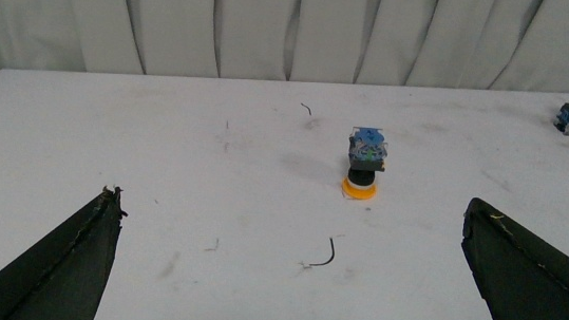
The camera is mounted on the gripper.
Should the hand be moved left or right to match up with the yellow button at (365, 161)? right
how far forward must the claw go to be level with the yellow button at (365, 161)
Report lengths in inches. 10.9
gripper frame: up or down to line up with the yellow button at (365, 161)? down
